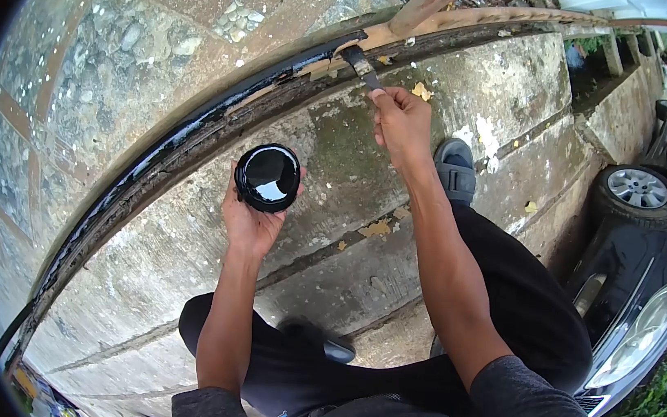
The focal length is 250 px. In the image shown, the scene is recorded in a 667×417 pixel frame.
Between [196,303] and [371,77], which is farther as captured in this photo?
[196,303]

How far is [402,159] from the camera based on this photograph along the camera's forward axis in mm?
287

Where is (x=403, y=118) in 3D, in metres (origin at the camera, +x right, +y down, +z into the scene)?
(0.080, -0.105, 0.270)

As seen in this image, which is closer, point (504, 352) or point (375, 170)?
point (504, 352)

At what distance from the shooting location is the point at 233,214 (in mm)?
304

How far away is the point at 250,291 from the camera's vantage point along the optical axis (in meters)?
0.329

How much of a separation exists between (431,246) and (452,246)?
0.027m

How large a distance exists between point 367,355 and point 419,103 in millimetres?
797

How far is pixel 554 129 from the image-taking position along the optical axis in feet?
1.837

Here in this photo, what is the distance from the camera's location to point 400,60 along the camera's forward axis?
487mm

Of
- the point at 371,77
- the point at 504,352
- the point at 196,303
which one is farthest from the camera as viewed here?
the point at 196,303

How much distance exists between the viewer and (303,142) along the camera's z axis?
1.473ft

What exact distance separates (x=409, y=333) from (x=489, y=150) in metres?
0.635

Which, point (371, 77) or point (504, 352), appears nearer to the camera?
point (504, 352)

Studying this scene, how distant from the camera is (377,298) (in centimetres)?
65.1

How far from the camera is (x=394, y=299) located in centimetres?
66.3

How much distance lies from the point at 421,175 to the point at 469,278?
0.136 metres

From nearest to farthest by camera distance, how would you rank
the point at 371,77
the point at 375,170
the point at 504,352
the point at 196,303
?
the point at 504,352
the point at 371,77
the point at 196,303
the point at 375,170

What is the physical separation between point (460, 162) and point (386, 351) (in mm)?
679

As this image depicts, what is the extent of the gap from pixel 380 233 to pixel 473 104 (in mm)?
377

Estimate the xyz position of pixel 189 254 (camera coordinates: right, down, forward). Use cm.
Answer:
(-32.0, 10.1, 48.5)

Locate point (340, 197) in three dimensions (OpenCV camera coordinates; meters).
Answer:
(0.015, -0.022, 0.508)

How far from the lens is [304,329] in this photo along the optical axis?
1.966 ft
